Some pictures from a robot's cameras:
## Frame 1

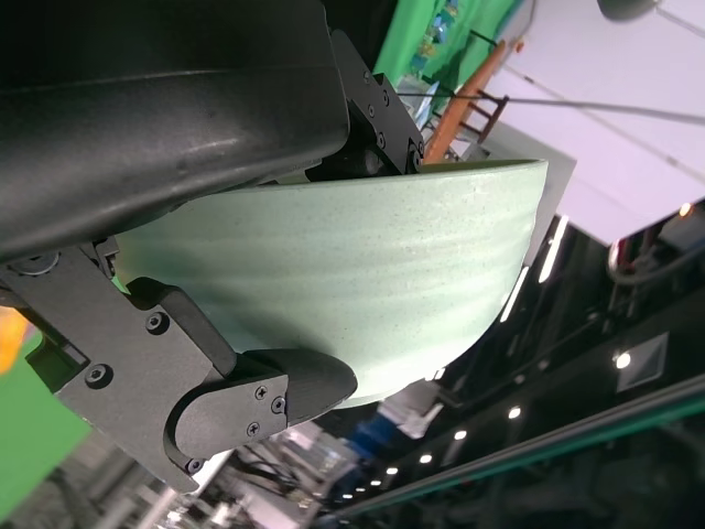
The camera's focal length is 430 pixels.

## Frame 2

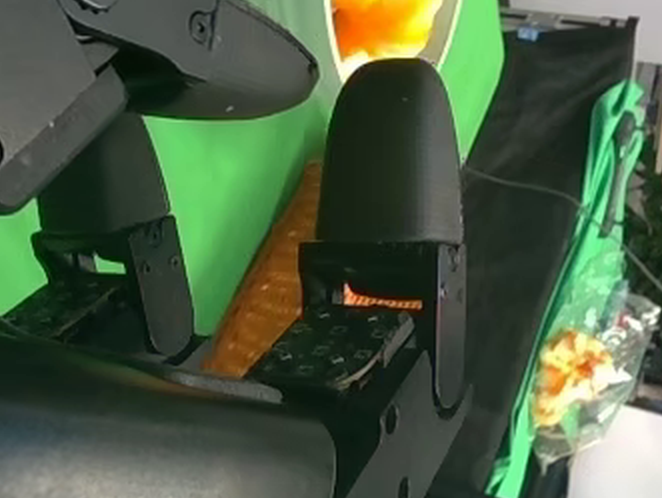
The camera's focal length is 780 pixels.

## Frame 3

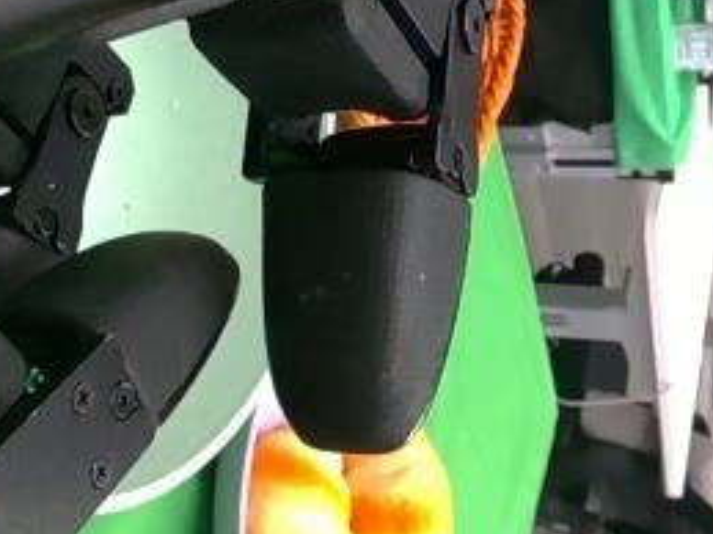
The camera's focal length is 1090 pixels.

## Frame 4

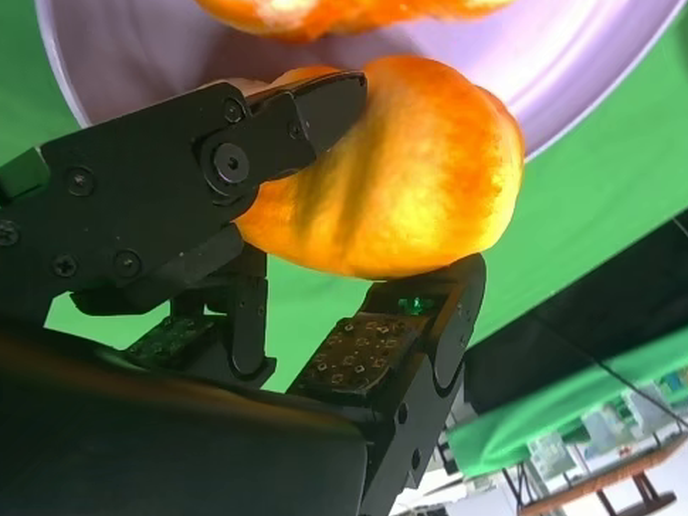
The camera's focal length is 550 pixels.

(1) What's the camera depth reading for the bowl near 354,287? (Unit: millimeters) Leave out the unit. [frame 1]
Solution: 93
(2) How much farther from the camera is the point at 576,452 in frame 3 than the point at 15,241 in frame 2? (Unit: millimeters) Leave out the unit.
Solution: 1677
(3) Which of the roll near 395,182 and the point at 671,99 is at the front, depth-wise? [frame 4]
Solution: roll near 395,182
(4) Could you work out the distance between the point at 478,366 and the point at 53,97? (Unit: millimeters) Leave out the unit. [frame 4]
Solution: 664
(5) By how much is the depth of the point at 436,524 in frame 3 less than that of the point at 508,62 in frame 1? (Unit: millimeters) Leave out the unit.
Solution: 1129
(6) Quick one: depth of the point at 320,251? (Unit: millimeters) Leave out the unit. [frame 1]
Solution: 87
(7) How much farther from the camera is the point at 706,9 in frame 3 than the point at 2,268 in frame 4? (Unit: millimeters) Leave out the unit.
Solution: 1002
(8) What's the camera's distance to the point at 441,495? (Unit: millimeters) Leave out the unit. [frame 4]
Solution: 1010
